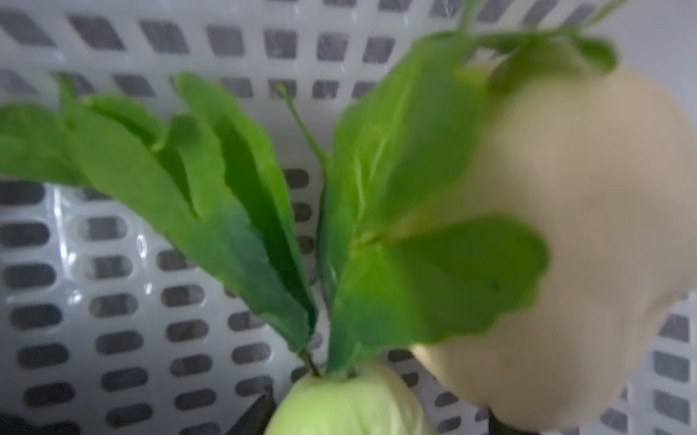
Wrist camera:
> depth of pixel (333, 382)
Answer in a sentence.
The estimated depth of pixel (333, 382) from the camera is 75 millimetres.
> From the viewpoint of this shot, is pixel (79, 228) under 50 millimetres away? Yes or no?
no
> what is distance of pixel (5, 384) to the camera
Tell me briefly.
By my estimate, pixel (5, 384) is 90 millimetres from the camera.
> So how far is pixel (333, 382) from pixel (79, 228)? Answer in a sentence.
In the real scene, pixel (333, 382) and pixel (79, 228) are separated by 74 millimetres, point to point.
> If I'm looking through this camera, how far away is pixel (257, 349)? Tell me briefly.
Measured from the camera, pixel (257, 349) is 100 millimetres away.
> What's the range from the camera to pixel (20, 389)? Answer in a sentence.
From where the picture was taken, pixel (20, 389) is about 91 millimetres away.
